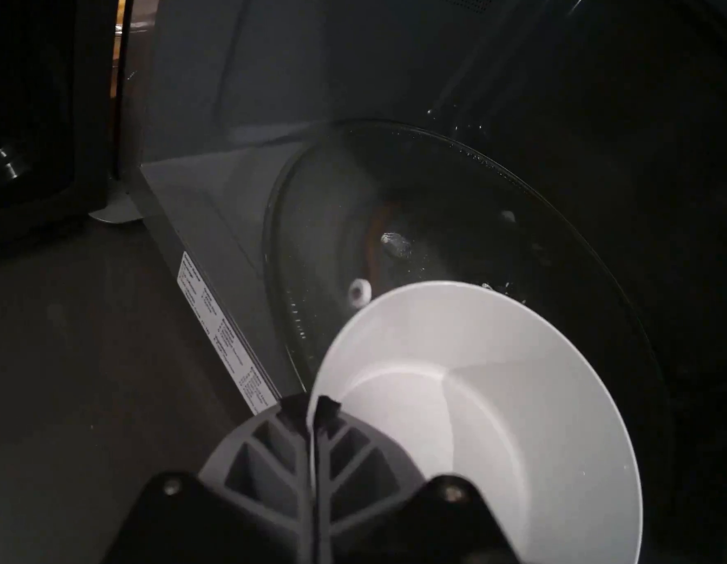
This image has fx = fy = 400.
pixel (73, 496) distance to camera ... 13.9 cm
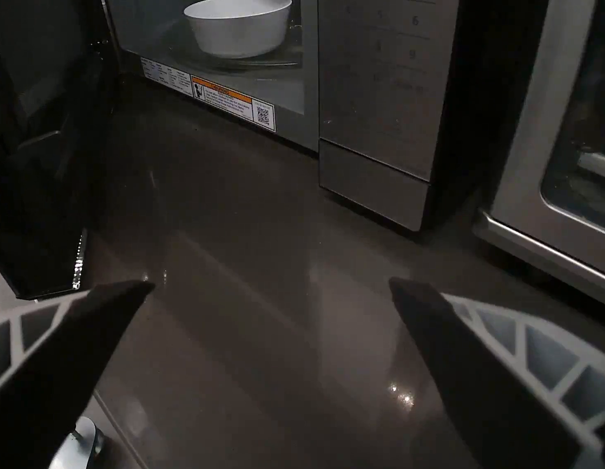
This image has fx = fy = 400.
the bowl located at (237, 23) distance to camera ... 36.0 cm
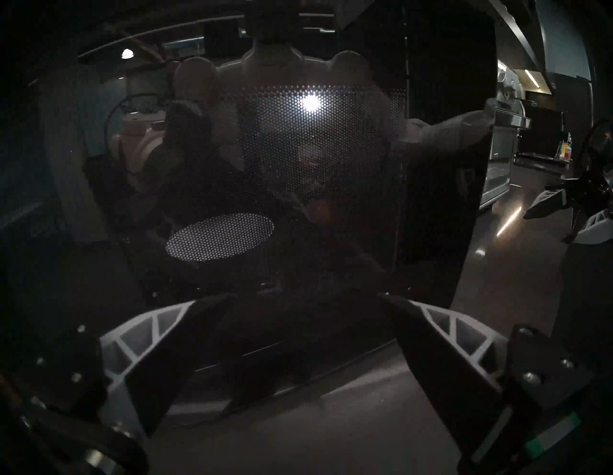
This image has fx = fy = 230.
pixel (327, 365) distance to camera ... 21.8 cm
